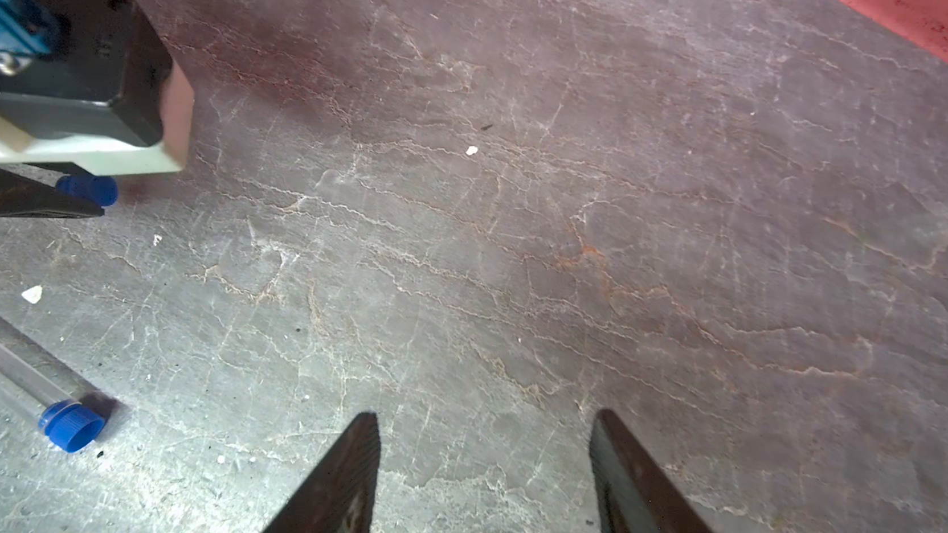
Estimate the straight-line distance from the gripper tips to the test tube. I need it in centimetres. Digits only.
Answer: 22.9
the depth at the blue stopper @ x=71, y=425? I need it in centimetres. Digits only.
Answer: 17.2
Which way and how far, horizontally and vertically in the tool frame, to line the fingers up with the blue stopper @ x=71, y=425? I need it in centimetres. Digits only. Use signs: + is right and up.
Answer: (-18.5, -6.5)
